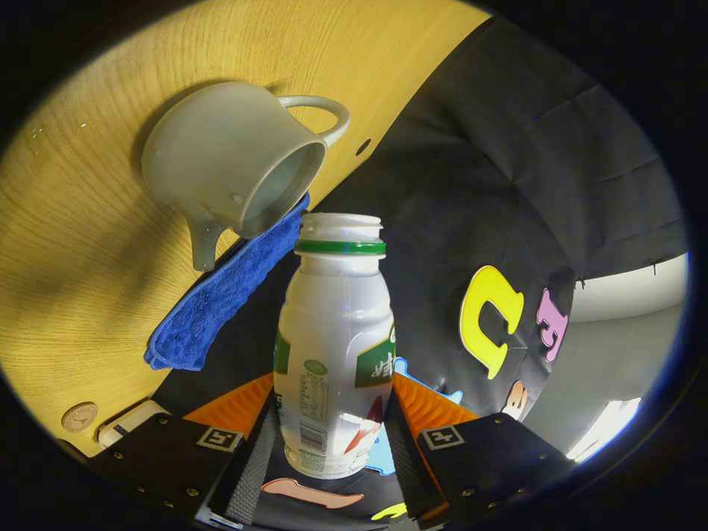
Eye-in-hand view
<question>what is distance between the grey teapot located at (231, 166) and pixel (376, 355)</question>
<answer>9.8 cm.</answer>
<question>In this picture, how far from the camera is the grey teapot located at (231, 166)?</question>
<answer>7.2 cm.</answer>
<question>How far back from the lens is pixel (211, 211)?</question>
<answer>8.3 cm.</answer>
